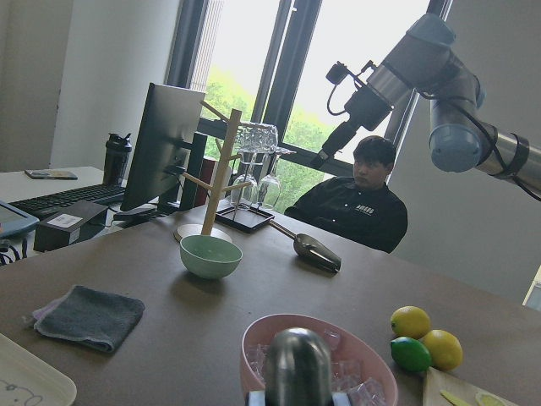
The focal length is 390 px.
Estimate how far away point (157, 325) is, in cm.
65.6
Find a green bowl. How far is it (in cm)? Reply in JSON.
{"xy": [205, 264], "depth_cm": 80.2}
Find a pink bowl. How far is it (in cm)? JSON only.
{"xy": [264, 329], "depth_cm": 54.7}
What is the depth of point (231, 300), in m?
0.79
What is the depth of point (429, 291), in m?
1.17
